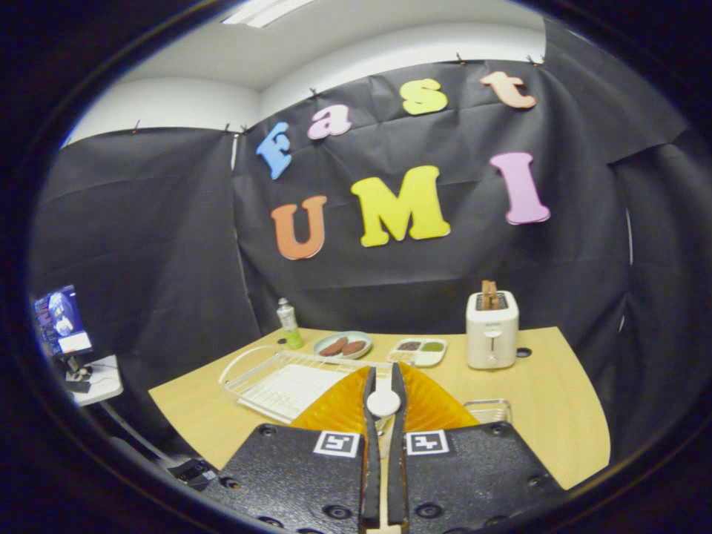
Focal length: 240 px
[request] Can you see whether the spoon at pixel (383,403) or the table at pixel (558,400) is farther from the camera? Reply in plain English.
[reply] The more distant is the table.
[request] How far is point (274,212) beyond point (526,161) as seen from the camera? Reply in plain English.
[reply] Depth difference is 51.0 centimetres.
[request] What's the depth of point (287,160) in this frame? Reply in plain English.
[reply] 98.2 centimetres, roughly.
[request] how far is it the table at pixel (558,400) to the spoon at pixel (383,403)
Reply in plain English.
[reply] The distance is about 46.9 centimetres.
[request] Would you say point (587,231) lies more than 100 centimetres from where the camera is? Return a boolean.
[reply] false
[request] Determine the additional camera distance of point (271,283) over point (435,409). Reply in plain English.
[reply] Close to 105.0 centimetres.
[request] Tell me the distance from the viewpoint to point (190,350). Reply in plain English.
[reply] I'd say 85.4 centimetres.
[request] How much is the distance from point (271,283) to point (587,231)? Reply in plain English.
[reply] That's roughly 136.1 centimetres.
